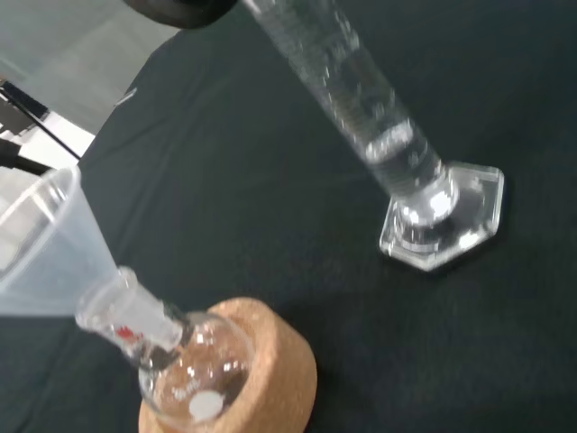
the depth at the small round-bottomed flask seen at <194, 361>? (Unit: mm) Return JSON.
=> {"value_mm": 223}
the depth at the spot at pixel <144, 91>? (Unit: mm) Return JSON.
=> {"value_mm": 796}
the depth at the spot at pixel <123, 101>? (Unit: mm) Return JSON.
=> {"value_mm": 837}
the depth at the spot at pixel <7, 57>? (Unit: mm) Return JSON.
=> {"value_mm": 2026}
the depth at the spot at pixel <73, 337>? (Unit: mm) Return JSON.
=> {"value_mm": 411}
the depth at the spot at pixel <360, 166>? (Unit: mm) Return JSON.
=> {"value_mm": 327}
